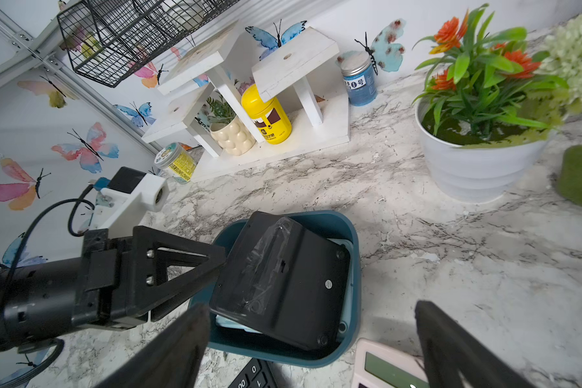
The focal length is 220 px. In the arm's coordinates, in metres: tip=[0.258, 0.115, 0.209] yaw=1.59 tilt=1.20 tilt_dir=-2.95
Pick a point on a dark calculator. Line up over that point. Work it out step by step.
Dark calculator: pixel (286, 279)
Where the gripper would land: (377, 356)
Error right in the image ≈ -0.074 m
Error up in the image ≈ 0.061 m
Image right, in the arm's axes = (cos(yaw), sin(yaw)) = (cos(1.59), sin(1.59)) = (-0.019, 1.000)
Image up, in the arm's axes = (-sin(yaw), cos(yaw)) = (-1.000, -0.019)
Move = error right × image right + error up × image up = -0.074 × (-0.019, 1.000) + 0.061 × (-1.000, -0.019) = (-0.060, -0.075) m
Target = tip + move = (0.258, 0.115) + (-0.060, -0.075) = (0.198, 0.040) m
Length of the move = √((-0.060)² + (-0.075)²) = 0.096 m
Lined up before moving (within 0.02 m)? 0.096 ≥ 0.02, so no
